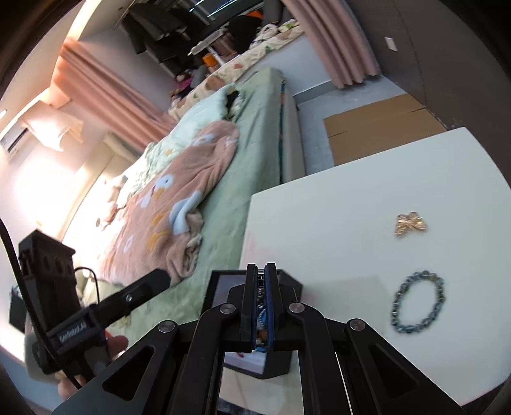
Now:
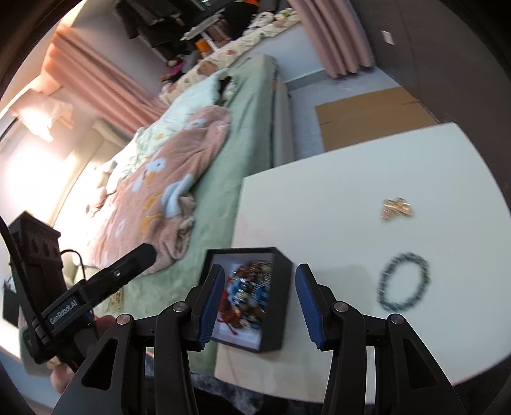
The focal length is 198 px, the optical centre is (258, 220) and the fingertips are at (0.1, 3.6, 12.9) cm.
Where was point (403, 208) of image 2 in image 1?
[416, 222]
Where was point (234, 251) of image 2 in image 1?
[239, 272]
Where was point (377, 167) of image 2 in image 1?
[388, 180]
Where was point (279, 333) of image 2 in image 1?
[286, 358]
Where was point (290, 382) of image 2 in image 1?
[296, 406]
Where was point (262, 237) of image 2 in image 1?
[271, 255]
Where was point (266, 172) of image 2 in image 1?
[274, 189]
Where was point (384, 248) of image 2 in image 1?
[398, 267]
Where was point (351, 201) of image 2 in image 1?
[362, 218]
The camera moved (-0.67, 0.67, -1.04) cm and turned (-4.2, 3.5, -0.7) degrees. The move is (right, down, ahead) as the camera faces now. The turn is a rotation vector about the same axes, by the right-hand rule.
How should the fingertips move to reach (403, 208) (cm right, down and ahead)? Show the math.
In image 1: (416, 222)
Lens distortion: too large to triangulate
Estimated depth ≈ 19.6 cm
Right of the camera ≈ 18.1 cm
Down from the camera ≈ -1.5 cm
From the fingertips = (right, down, depth) - fingertips = (18.1, -1.5, 19.6) - (0.1, 3.6, 12.9) = (18.0, -5.1, 6.7) cm
Would the fingertips close on that exact spot? no
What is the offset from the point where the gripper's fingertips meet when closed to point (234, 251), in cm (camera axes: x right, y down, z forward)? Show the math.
In image 1: (239, 272)
Lens distortion: small
Without the rotation = (239, 272) rotated by (4.2, -3.5, 0.7) degrees = (227, 257)
Shift in x = 227 - 234 = -7 px, too small to triangulate
Estimated depth ≈ 24.3 cm
Right of the camera = (x - centre x) × depth / focal length = (234 - 258) × 24.3 / 198 = -2.9 cm
Down from the camera = (y - centre y) × depth / focal length = (251 - 220) × 24.3 / 198 = 3.8 cm
From the fingertips = (right, down, depth) - fingertips = (-2.9, 3.8, 24.3) - (0.1, 3.6, 12.9) = (-3.0, 0.2, 11.4) cm
Would the fingertips close on that exact spot? no
